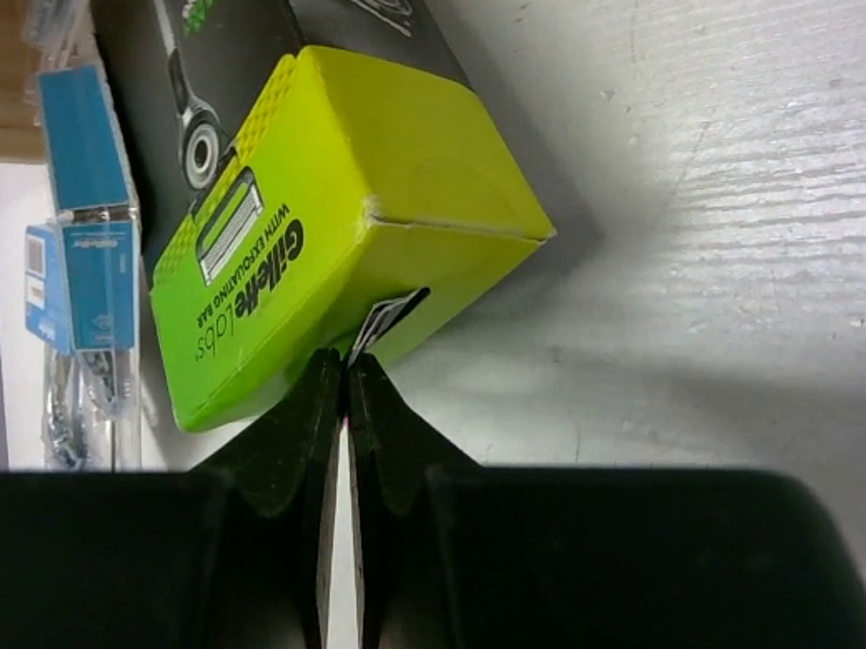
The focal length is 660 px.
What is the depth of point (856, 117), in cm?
12.4
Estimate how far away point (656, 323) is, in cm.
15.4
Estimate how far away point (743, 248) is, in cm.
13.9
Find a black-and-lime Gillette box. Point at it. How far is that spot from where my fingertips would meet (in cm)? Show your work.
Where the fingertips would meet: at (333, 356), depth ~ 14.9 cm
Black-and-lime Gillette box: at (325, 172), depth ~ 12.7 cm
Ahead = object depth - fingertip depth = 12.7 - 14.9 = -2.2 cm
Right of the fingertips ~ -0.1 cm
Down from the fingertips ~ -3.8 cm
Straight-line distance = sqrt(ahead**2 + right**2 + down**2) = sqrt((-2.2)**2 + (-0.1)**2 + (-3.8)**2) = 4.4 cm
